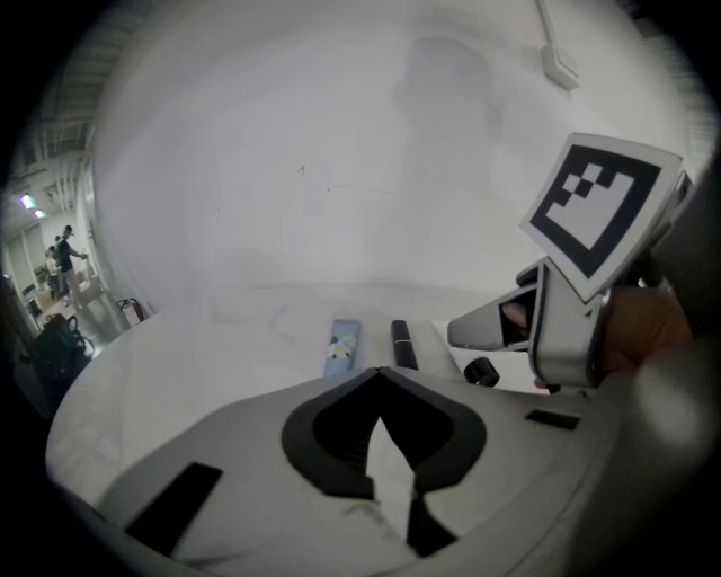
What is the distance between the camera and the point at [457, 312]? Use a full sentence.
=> The point at [457, 312] lies at roughly 0.27 m from the camera.
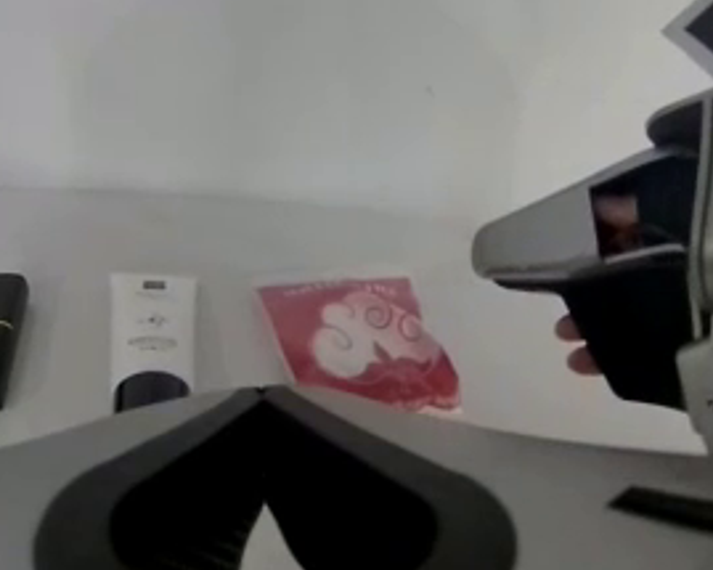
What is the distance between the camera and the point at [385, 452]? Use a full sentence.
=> The point at [385, 452] lies at roughly 0.08 m from the camera.
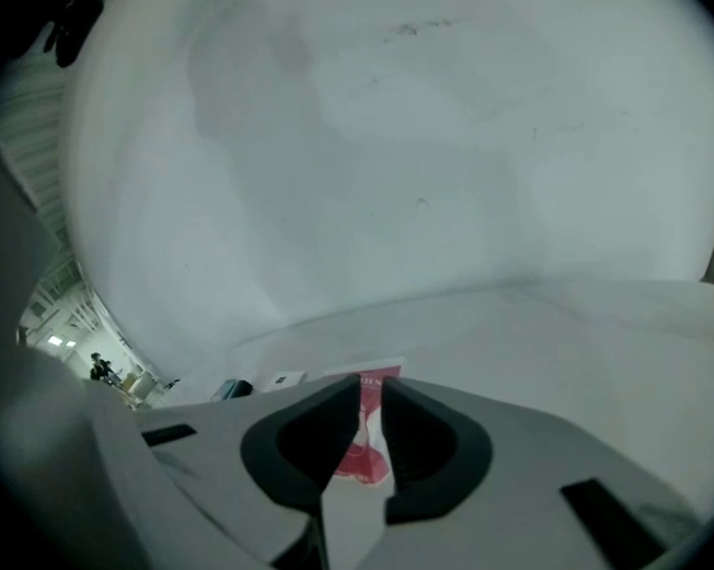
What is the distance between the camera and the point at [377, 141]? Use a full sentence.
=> The point at [377, 141] lies at roughly 0.17 m from the camera.
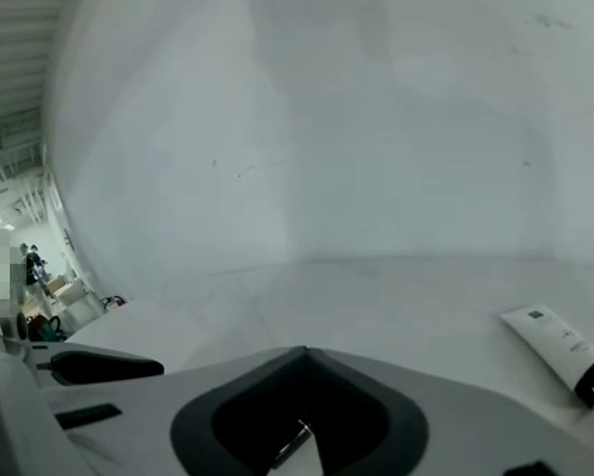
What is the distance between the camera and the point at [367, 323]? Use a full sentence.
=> The point at [367, 323] lies at roughly 0.20 m from the camera.
